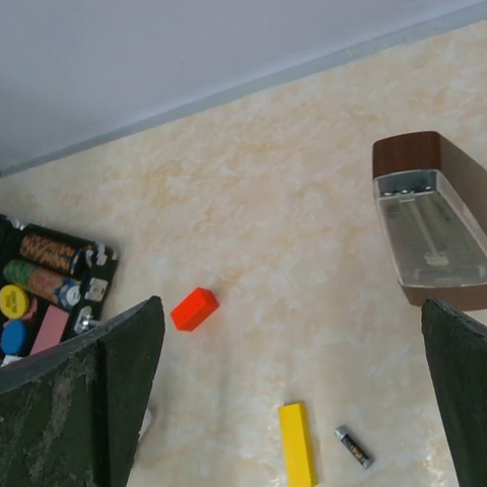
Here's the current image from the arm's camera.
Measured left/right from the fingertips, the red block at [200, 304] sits 0.113 meters left.
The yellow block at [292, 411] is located 0.314 meters from the end effector's fingertips.
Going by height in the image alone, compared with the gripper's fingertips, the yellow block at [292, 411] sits lower.
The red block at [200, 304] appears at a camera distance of 0.498 meters.
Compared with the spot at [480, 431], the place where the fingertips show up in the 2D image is higher.
